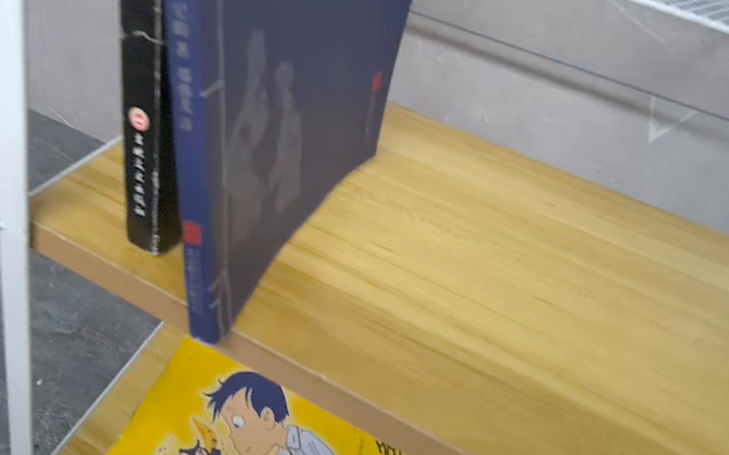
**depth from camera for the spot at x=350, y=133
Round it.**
The camera is 22 cm from the spot at x=350, y=133.

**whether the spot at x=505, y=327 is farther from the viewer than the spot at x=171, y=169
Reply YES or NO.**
YES.

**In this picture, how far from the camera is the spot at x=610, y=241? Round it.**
I'd say 27 cm.

